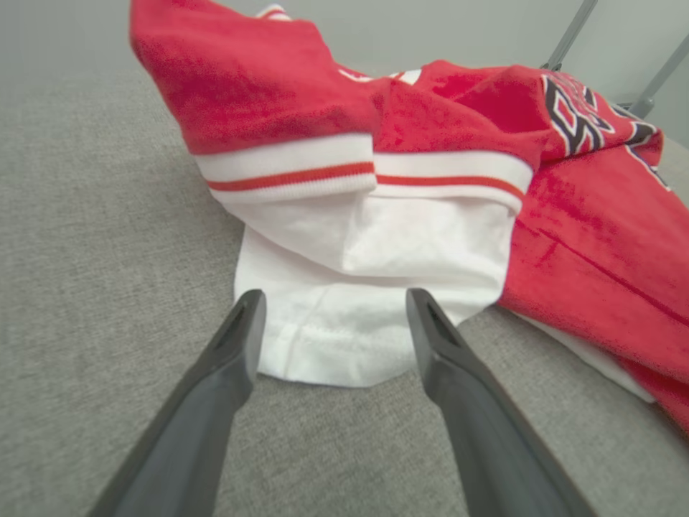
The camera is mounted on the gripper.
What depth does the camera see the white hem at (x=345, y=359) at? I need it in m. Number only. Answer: 0.122
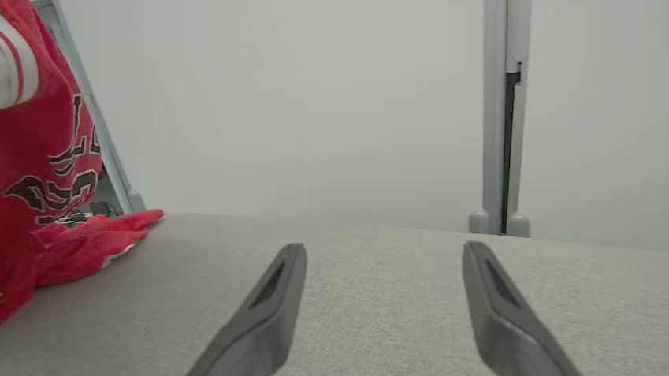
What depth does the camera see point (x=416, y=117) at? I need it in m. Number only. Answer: 0.727
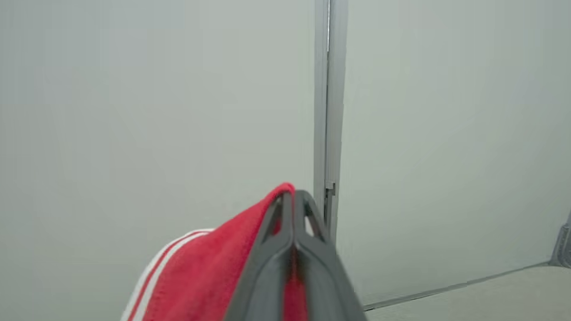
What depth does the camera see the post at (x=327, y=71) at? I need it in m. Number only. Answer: 0.670
